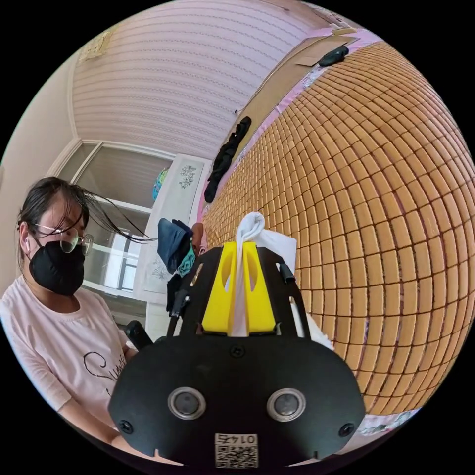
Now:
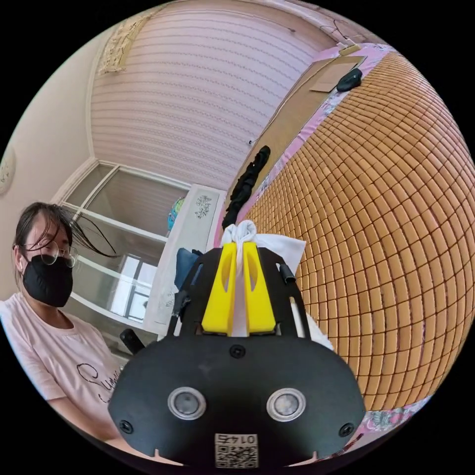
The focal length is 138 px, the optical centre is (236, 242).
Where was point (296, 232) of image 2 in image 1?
[259, 204]
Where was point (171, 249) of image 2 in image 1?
[155, 219]
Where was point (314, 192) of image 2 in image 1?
[278, 165]
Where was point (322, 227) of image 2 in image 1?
[279, 199]
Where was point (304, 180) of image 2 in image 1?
[272, 152]
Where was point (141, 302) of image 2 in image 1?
[131, 273]
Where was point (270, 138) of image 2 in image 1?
[253, 109]
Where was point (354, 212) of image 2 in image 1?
[307, 186]
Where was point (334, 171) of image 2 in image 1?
[297, 145]
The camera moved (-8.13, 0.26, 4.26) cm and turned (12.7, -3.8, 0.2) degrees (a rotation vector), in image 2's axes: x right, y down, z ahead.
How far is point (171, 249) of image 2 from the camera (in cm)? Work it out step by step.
Same point in image 1: (155, 219)
Lens distortion: too large to triangulate
Depth by eye ≈ 131.1 cm
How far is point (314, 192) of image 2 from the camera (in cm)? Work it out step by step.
Same point in image 1: (278, 165)
Lens distortion: too large to triangulate
Depth by eye ≈ 35.9 cm
